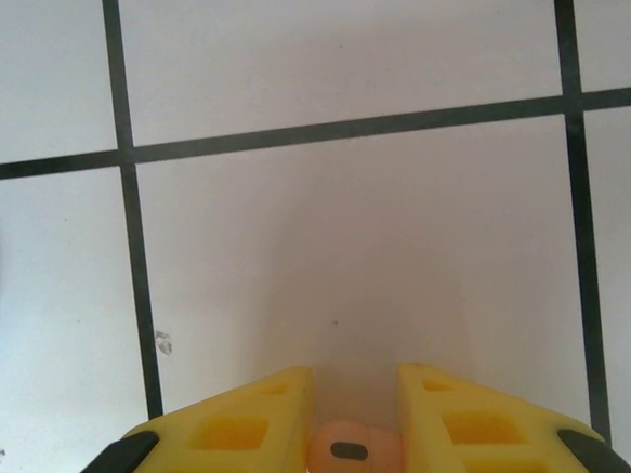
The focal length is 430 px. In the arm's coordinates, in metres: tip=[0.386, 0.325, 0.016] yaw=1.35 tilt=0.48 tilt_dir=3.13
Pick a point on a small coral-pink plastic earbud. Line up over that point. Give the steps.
Small coral-pink plastic earbud: at (350, 451)
Spot straight below the gripper: (356, 383)
Error right in the picture ≈ 0.000 m
Error up in the picture ≈ -0.008 m
Picture right, in the arm's axes = (cos(yaw), sin(yaw)) = (cos(1.35), sin(1.35)) = (0.219, 0.976)
Picture up, in the arm's axes = (-sin(yaw), cos(yaw)) = (-0.976, 0.219)
Move = error right × picture right + error up × picture up = 0.000 × (0.219, 0.976) + (-0.008) × (-0.976, 0.219) = (0.008, -0.002) m
Target = tip + move = (0.386, 0.325) + (0.008, -0.002) = (0.394, 0.323) m
Distance to move = √(0.008² + (-0.002)²) = 0.008 m
Lined up to begin with (within 0.02 m)? 0.008 < 0.02, so yes
